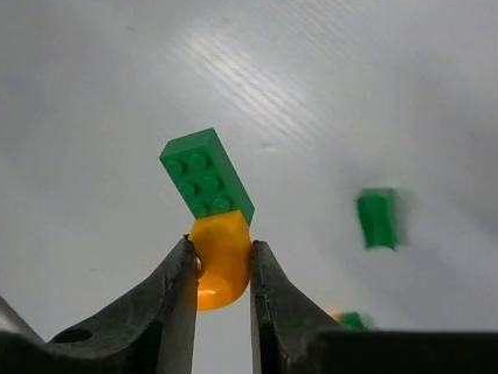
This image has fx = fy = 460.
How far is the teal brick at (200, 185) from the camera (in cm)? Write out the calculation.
Physical size ~ 1.7 cm
Endpoints: (182, 195), (233, 169)
Apparent size = sqrt((233 - 182)**2 + (195 - 169)**2) = 57 px
Distance from the camera = focal length * physical size / apparent size = 460 * 1.7 / 57 = 13.7 cm
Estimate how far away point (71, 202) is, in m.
0.336
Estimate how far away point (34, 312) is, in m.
0.396
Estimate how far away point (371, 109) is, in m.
0.226
